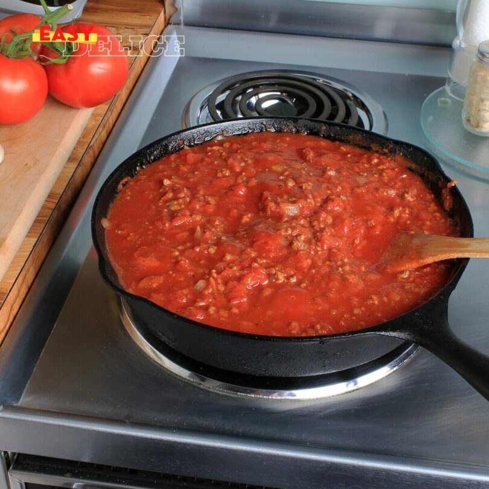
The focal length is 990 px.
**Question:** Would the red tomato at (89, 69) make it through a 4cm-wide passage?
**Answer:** No

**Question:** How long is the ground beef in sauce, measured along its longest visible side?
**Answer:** 28.2cm

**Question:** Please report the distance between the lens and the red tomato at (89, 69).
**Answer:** 89.5cm

